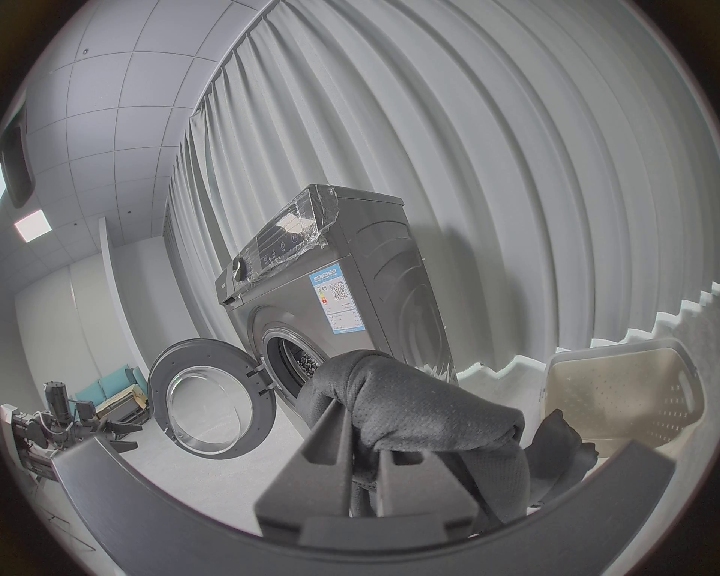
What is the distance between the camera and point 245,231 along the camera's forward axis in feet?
4.258

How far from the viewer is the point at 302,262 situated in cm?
32.0

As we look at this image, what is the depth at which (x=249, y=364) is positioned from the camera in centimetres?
57.1

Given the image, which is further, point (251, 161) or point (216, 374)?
point (251, 161)

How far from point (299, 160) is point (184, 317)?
4.092 metres

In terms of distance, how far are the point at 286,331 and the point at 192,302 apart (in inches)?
128.83

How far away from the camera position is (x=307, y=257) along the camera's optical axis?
0.310 metres

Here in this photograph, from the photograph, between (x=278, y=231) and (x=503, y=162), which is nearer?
(x=278, y=231)

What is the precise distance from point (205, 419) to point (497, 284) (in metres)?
1.198

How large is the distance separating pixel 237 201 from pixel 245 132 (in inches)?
20.39

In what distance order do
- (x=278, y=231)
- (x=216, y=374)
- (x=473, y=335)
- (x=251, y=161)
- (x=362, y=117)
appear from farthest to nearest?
1. (x=251, y=161)
2. (x=473, y=335)
3. (x=362, y=117)
4. (x=216, y=374)
5. (x=278, y=231)

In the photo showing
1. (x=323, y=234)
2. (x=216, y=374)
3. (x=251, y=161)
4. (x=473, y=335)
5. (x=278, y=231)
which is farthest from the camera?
(x=251, y=161)

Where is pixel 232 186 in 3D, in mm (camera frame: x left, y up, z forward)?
(995, 774, 1231)

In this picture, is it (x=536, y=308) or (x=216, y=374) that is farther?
(x=536, y=308)

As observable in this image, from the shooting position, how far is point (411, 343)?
1.319ft

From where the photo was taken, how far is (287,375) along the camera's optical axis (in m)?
0.616

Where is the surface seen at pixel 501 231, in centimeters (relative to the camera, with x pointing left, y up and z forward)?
(-55.3, 22.1, 65.5)

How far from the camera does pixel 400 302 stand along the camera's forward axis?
0.408 meters

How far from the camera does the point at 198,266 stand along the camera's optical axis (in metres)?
1.832

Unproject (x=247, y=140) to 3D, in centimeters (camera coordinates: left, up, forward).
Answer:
(80.0, 102.7, 104.2)

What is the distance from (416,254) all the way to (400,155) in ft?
1.568

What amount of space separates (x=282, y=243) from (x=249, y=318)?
329 millimetres

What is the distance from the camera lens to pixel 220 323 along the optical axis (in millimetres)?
1972
